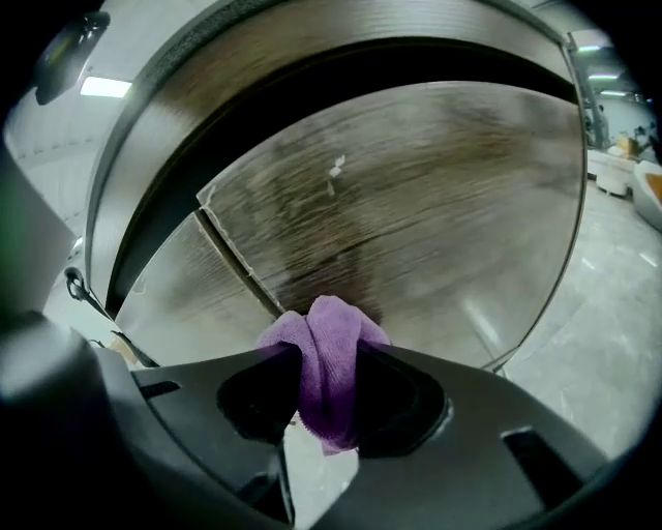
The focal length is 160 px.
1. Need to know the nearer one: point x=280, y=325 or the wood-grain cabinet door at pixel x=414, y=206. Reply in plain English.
Between point x=280, y=325 and the wood-grain cabinet door at pixel x=414, y=206, the one more in the foreground is the wood-grain cabinet door at pixel x=414, y=206.
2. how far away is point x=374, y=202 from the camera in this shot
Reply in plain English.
In this image, the depth of point x=374, y=202 is roughly 2.7 inches.
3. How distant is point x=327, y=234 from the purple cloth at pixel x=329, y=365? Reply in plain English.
In the real scene, the purple cloth at pixel x=329, y=365 and point x=327, y=234 are separated by 2.9 inches, point to point.
